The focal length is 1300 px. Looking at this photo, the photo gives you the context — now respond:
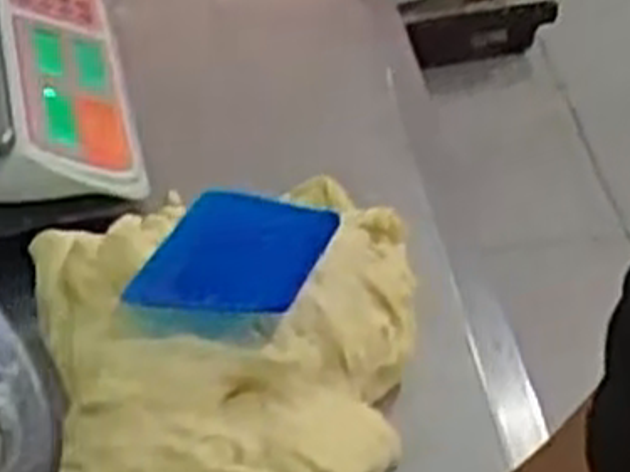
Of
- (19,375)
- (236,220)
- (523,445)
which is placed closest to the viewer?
(19,375)

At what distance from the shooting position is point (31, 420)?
1.432 feet

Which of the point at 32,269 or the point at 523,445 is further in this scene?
the point at 523,445

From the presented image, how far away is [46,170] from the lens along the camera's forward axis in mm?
852

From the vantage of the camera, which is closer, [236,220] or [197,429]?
[197,429]

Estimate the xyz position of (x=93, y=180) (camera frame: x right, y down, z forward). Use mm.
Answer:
(-150, -38, 877)

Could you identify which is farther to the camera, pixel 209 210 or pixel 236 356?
pixel 209 210

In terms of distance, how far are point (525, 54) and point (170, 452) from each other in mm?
1822

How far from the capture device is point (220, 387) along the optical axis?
738 mm

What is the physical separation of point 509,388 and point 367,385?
3.194 ft

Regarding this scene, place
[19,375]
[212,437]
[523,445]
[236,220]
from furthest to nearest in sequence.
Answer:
[523,445]
[236,220]
[212,437]
[19,375]

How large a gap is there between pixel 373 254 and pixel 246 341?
0.124 metres

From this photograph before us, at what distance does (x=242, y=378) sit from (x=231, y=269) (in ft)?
0.211

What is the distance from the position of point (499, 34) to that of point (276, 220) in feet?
5.514

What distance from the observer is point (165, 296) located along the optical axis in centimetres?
73.2

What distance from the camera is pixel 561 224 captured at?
78.34 inches

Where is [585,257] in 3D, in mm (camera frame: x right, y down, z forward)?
(401, 34, 1969)

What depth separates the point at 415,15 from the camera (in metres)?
2.282

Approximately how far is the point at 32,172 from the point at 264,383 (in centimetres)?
22.8

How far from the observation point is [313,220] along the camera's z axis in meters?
0.801

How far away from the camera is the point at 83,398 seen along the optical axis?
728 mm

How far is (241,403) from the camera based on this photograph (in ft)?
2.425

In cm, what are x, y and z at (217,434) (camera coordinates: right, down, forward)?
(-5.4, 11.1, 72.0)
